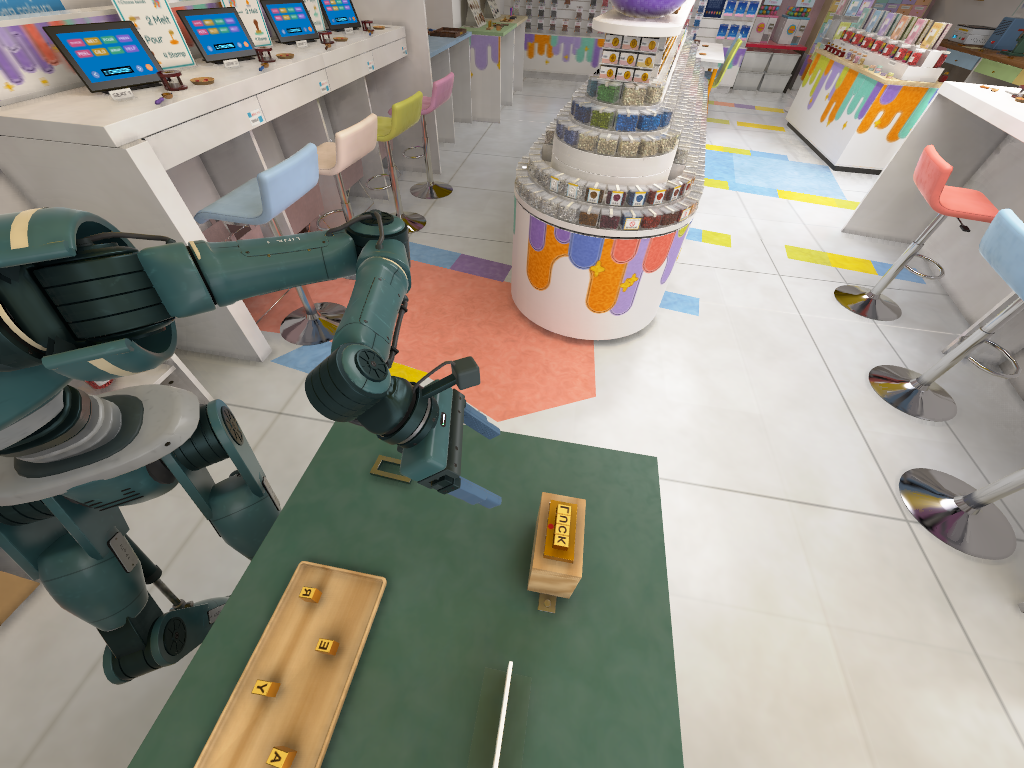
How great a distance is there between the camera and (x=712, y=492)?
1.591m

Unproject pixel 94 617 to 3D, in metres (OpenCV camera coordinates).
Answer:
(-0.776, 0.434, 0.714)

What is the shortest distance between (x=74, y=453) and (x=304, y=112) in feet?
8.253

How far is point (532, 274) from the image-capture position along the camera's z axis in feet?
6.694

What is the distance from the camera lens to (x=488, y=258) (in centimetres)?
274.2

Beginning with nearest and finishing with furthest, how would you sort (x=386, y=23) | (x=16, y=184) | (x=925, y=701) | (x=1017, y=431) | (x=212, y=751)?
(x=212, y=751), (x=925, y=701), (x=16, y=184), (x=1017, y=431), (x=386, y=23)

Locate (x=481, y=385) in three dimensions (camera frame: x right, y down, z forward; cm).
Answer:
(-15.4, 0.8, 194.0)

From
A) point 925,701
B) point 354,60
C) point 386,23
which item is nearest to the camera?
point 925,701

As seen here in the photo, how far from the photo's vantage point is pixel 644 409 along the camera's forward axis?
6.140 ft

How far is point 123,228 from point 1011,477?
11.291 ft

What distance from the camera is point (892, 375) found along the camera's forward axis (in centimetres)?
204.5

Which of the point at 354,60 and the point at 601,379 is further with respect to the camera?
the point at 354,60

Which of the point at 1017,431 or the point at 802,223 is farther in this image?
the point at 802,223

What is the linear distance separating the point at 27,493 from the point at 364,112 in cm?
316.6

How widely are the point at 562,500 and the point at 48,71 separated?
93.54 inches

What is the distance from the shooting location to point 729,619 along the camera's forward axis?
128.5 centimetres

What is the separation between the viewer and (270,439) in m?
1.690

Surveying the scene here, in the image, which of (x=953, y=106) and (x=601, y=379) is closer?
(x=601, y=379)

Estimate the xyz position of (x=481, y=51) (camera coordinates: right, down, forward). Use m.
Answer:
(-0.349, -3.803, 4.396)

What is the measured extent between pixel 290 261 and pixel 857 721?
1.837m

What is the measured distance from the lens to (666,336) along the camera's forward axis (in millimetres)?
2239

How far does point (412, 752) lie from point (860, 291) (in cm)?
338.4

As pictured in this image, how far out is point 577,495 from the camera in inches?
25.26
